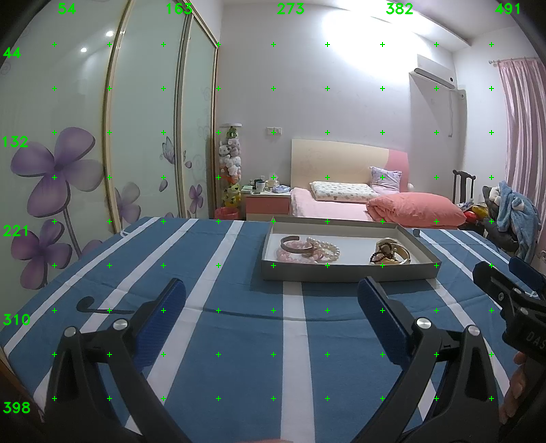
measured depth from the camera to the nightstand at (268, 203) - 7ft
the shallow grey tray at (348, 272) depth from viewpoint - 1ft
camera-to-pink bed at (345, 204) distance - 6ft
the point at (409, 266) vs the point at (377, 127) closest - the point at (409, 266)
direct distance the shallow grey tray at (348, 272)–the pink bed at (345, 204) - 5ft
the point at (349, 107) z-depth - 7ft
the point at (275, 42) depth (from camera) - 6ft
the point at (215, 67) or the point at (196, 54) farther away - the point at (215, 67)
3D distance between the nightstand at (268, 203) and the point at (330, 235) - 5ft
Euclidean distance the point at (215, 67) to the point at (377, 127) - 7ft
